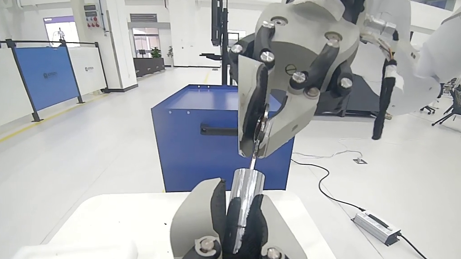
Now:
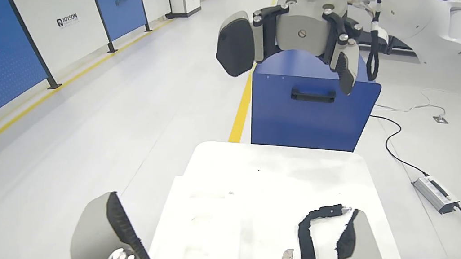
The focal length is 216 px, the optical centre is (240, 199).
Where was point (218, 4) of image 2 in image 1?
[156, 83]
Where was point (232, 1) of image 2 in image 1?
[169, 81]
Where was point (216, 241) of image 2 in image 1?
out of view
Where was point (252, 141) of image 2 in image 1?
[167, 190]
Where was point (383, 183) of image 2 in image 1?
[325, 224]
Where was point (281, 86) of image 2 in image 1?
[188, 122]
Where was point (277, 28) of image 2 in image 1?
moved
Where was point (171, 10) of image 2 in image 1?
[107, 85]
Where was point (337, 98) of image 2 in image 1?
hidden
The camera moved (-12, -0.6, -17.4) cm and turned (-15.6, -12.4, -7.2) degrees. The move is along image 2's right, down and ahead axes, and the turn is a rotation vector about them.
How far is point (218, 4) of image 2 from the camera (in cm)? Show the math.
In image 1: (156, 83)
Lens distortion: too large to triangulate
Depth by eye ≈ 540.1 cm
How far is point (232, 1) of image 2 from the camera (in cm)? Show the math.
In image 1: (169, 81)
Lens distortion: too large to triangulate
Depth by eye ≈ 535.1 cm
